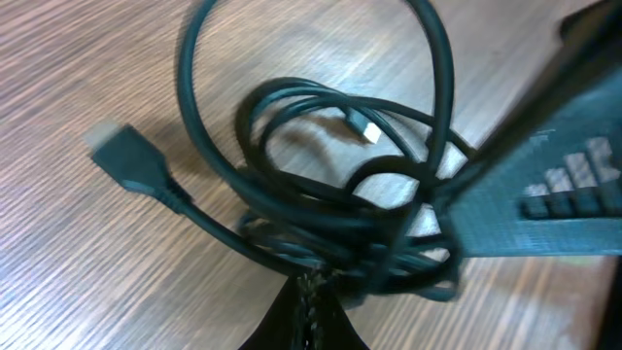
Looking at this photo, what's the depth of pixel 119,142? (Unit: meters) 0.122
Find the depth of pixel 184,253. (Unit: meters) 0.167
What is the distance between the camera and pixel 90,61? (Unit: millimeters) 162
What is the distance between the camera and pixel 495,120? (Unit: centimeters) 29.5
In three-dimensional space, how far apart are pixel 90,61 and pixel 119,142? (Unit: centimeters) 7.3
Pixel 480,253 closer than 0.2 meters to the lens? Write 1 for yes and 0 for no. 1
